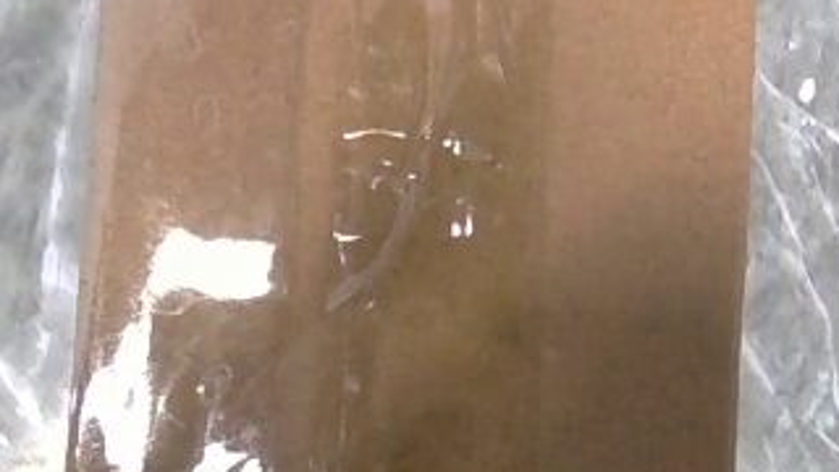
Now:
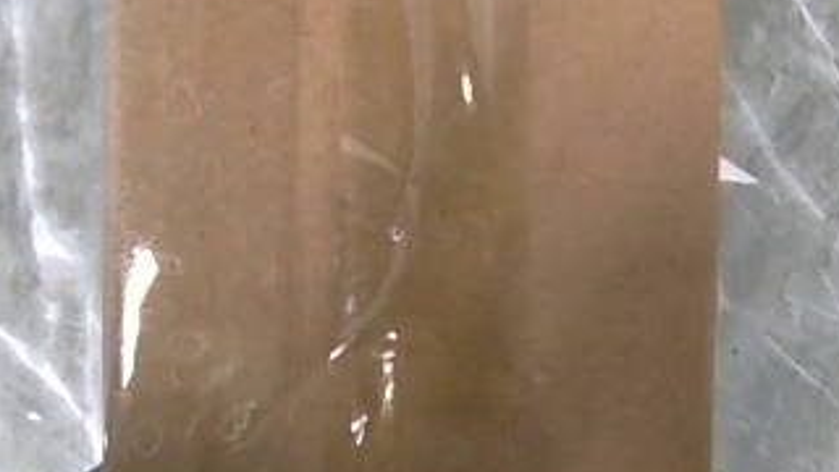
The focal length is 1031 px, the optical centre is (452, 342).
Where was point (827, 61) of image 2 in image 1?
[796, 256]
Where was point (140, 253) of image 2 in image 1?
moved
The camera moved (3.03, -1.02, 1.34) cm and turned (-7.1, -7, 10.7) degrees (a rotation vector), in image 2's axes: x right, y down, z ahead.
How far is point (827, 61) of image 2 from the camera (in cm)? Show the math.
Same point in image 1: (796, 256)
Lens distortion: small
Corrected for the turn = (796, 256) rotated by (7.1, 7, -10.7) degrees = (915, 38)
Disparity in x = 915 - 827 = 88 px
Pixels from centre = 915 - 452 = 463 px
Depth = (focal length * move right - pixels from centre * move ahead) / disparity = (1031 * 3.03 - 463 * 1.34) / 88 = (3123.93 - 620.42) / 88 = 2503.51 / 88 = 28.4 cm
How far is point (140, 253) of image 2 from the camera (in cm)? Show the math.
Same point in image 1: it moved, so can't triangulate
Depth by eye ≈ 10.0 cm
